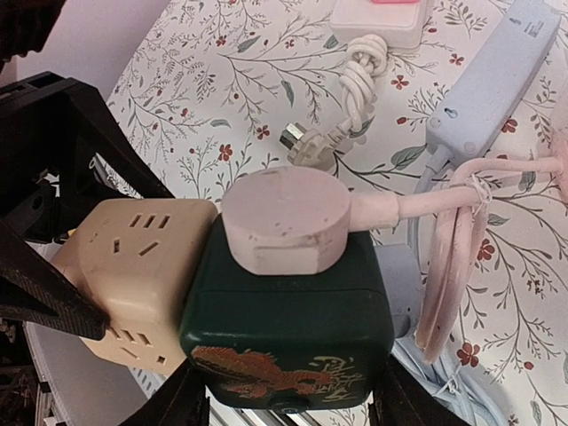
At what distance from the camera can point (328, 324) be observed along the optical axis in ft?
0.221

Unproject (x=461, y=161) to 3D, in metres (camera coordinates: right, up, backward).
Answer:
(0.117, 0.034, -0.177)

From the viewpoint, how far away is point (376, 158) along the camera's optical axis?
22.4cm

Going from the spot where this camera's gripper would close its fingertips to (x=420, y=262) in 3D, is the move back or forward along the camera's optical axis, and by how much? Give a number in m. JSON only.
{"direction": "forward", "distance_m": 0.104}

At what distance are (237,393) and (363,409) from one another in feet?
0.543

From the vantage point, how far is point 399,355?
0.185 m

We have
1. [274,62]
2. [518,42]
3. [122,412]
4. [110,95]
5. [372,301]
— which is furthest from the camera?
[110,95]

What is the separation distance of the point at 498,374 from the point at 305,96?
0.908 ft

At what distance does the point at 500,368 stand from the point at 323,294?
0.183m

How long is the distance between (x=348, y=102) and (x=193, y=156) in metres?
0.185

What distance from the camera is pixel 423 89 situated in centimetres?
21.2

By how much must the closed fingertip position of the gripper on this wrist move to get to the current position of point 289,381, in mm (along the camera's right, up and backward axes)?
(0, 6, 18)

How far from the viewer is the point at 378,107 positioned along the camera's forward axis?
22.9 centimetres

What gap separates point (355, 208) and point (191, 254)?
52 millimetres

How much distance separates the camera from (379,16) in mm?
206

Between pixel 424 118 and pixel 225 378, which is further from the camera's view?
pixel 424 118

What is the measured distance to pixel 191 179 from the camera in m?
0.315

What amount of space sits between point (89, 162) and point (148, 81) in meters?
0.344

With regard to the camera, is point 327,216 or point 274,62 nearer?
point 327,216

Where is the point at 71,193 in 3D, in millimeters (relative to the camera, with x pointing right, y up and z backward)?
(-110, 9, -129)

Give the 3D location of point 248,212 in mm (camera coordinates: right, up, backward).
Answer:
(-9, 0, -78)

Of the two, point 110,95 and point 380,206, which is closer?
point 380,206

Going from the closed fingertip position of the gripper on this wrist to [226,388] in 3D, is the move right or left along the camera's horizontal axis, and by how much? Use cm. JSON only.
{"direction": "left", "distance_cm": 1.9}

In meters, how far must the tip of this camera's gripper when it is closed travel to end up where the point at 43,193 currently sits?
0.142

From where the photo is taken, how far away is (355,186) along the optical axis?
228mm

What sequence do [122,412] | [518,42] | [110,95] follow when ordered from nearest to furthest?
1. [518,42]
2. [122,412]
3. [110,95]

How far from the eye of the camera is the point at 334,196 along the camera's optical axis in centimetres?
7.9
